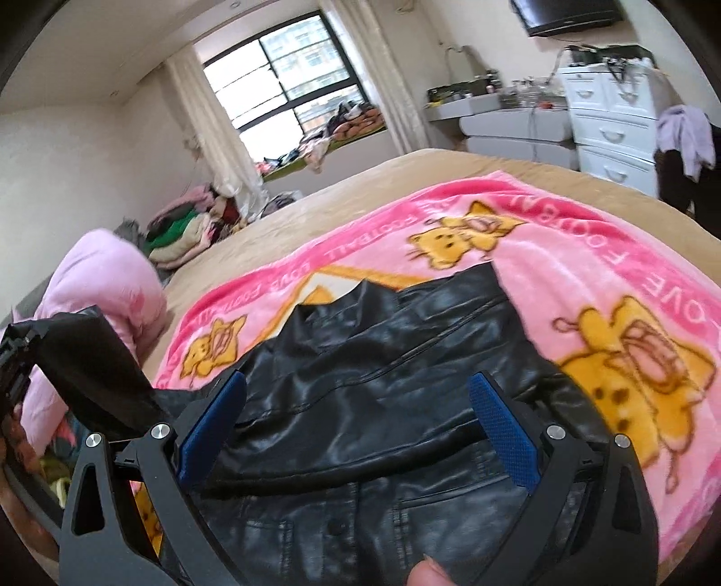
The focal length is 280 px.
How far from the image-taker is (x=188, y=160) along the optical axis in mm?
2218

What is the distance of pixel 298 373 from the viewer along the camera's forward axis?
1.074 feet

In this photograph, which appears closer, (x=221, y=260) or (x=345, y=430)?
(x=345, y=430)

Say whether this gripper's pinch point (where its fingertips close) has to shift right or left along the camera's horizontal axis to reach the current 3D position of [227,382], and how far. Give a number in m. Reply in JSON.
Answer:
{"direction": "left", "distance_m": 0.053}

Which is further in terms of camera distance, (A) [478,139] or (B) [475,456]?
(A) [478,139]

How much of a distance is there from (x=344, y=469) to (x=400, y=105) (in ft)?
9.549

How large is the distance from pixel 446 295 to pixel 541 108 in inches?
64.68

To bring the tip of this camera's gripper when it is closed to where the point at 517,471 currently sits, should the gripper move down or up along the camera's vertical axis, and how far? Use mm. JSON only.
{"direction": "down", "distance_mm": 18}

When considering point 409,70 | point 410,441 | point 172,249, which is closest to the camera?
point 410,441

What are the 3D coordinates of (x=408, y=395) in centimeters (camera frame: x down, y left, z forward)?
(9.6, -4.8, 25.4)

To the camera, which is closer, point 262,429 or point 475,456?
point 475,456

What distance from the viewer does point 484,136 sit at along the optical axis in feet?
5.536

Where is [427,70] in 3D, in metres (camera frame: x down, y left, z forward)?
(-2.357, -0.723, 2.102)

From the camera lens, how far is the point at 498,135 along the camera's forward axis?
1525 mm

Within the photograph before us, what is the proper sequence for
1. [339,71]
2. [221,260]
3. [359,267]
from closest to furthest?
[359,267] < [221,260] < [339,71]

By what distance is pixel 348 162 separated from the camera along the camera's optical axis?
2.636m

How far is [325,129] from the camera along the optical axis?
8.428 feet

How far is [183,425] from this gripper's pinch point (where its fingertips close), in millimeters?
83

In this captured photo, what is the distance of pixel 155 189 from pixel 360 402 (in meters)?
3.167

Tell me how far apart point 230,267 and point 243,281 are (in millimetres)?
384

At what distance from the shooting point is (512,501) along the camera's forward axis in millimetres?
134

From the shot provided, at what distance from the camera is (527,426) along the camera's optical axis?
6.9cm

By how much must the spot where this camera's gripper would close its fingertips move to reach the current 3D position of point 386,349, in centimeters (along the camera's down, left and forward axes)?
(2.0, -3.0, 16.4)

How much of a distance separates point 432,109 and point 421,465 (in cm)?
291.0

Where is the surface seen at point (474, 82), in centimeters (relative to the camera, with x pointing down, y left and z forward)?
(-183.2, -99.5, 168.4)

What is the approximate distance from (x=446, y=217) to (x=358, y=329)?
1.185 ft

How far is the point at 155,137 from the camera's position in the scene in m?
2.003
